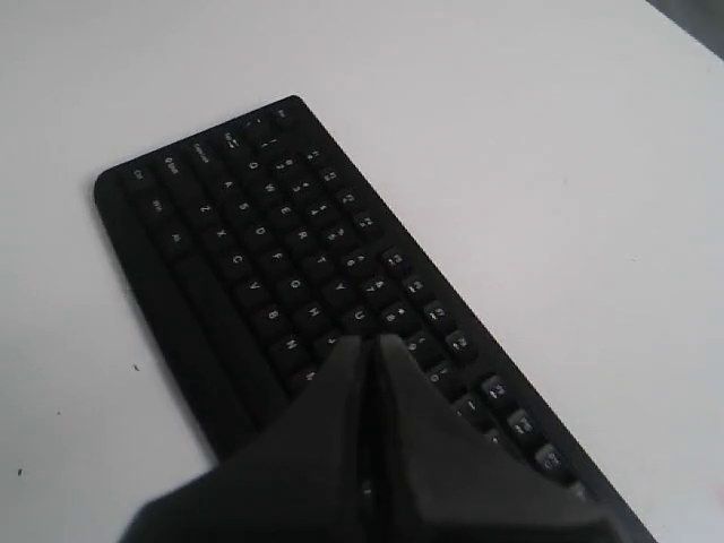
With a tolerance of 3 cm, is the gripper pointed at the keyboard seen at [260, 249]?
no
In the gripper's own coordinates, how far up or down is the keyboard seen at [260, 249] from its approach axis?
Go 3.4 cm down.
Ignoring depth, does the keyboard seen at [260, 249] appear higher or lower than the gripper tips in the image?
In the image, the keyboard seen at [260, 249] appears higher than the gripper tips.
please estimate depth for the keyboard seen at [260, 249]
It's roughly 30.7 cm from the lens.
